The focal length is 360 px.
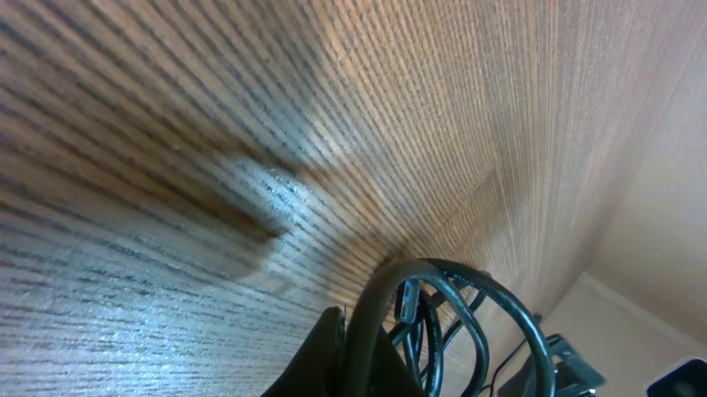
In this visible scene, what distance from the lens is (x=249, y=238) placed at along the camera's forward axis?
88 millimetres

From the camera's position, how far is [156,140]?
6.2 centimetres

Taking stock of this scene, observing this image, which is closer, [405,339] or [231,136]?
[231,136]

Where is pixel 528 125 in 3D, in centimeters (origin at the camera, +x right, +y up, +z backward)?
(8.3, 3.5, -16.9)

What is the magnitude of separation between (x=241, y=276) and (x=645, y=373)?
103.2 centimetres

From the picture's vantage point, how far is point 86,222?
6.1 cm

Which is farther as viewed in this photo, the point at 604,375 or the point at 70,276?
the point at 604,375

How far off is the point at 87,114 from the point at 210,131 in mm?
19

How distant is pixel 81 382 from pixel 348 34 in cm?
9.5

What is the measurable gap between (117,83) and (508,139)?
0.152 m

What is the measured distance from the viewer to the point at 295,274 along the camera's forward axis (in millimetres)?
108

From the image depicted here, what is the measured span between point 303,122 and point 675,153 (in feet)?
1.904

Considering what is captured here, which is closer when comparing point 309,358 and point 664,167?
point 309,358

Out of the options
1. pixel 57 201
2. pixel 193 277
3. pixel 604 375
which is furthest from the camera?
pixel 604 375

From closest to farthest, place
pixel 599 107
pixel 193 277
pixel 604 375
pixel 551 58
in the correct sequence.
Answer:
pixel 193 277 → pixel 551 58 → pixel 599 107 → pixel 604 375

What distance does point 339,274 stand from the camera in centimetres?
12.5

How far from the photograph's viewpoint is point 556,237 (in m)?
0.371

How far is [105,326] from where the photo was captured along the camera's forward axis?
0.242ft

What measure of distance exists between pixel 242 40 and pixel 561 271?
632mm

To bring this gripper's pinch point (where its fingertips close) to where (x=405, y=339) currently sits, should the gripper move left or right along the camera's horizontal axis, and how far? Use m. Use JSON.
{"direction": "right", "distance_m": 0.024}

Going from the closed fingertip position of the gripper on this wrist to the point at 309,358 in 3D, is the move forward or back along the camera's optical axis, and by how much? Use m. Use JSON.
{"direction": "back", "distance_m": 0.030}

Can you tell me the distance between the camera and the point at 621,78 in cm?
23.5

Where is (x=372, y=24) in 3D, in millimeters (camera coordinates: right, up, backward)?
(4, 39, -80)

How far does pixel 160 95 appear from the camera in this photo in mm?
59

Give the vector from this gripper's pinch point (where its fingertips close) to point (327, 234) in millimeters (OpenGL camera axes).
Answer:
(-7, 23, -14)

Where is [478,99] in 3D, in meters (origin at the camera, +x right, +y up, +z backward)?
(0.044, 0.036, -0.127)

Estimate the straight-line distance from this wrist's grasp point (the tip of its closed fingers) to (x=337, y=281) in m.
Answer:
0.032
